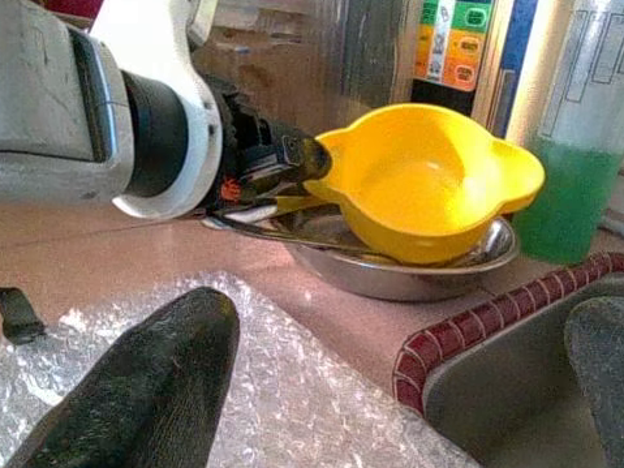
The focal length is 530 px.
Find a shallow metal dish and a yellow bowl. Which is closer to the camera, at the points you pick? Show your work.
Shallow metal dish: pixel (379, 278), depth ≈ 28.5 cm
Yellow bowl: pixel (420, 180), depth ≈ 34.9 cm
Comparison: 28.5 < 34.9
Closer: shallow metal dish
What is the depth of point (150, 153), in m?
0.192
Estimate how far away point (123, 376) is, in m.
0.066
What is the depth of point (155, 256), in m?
0.315
